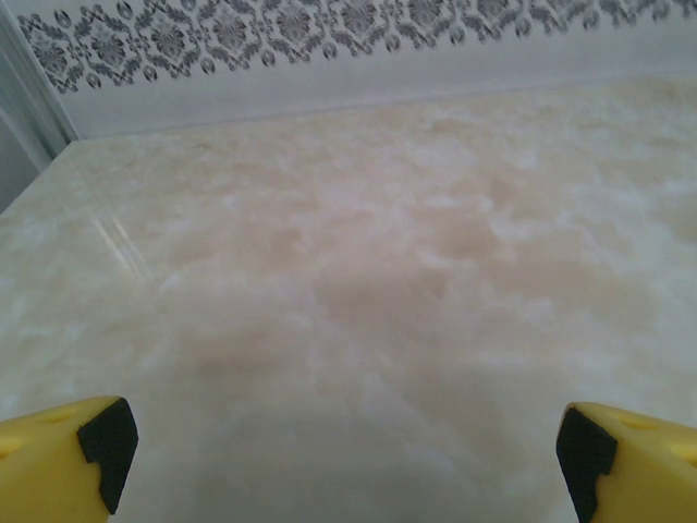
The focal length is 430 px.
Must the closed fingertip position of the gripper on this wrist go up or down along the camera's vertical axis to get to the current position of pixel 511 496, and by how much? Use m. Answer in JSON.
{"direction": "down", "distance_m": 0.048}

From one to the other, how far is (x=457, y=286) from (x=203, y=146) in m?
0.27

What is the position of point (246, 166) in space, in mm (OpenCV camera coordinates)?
(-77, -81, 350)

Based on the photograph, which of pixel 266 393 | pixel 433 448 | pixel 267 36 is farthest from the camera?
pixel 267 36

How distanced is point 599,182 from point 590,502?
24.9cm

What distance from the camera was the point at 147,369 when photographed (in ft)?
0.69

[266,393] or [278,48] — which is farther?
[278,48]

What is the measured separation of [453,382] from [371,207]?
5.42 inches

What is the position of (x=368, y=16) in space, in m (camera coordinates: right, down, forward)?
(0.025, -0.225, 0.386)

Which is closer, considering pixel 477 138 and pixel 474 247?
pixel 474 247

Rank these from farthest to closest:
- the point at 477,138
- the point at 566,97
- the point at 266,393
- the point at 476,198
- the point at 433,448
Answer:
the point at 566,97 > the point at 477,138 > the point at 476,198 > the point at 266,393 > the point at 433,448

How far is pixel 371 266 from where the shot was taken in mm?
246

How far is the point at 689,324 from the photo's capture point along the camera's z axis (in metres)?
0.19

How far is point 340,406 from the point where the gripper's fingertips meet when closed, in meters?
0.10

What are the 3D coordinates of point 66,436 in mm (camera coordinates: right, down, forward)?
(-48, 30, 74)

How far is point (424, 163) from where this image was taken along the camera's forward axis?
319 millimetres

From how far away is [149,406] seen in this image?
7.73 inches

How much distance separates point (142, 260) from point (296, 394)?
150 millimetres

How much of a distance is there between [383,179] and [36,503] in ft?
0.90

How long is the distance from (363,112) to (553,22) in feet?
0.63

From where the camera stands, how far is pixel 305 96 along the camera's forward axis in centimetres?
43.5

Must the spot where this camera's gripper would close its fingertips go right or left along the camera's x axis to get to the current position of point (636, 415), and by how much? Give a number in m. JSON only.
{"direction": "right", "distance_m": 0.056}

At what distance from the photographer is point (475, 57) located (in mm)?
407

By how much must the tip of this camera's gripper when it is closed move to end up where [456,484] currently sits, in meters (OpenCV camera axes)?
(0.042, 0.047, 0.063)

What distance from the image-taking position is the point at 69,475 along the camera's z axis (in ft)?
0.24

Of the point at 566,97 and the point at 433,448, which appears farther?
the point at 566,97

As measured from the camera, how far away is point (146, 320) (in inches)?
9.31
